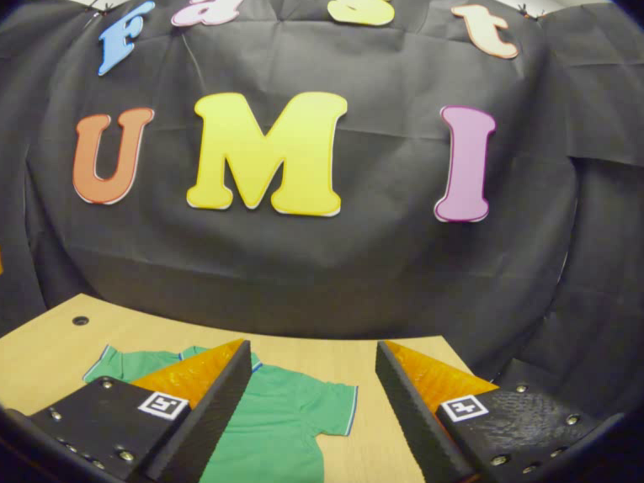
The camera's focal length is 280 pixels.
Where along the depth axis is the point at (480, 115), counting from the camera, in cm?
49.5 centimetres

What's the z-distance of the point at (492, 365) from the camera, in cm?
65.0 centimetres

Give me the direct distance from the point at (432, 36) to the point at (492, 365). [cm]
111.9 centimetres

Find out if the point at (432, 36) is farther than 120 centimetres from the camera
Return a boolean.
false

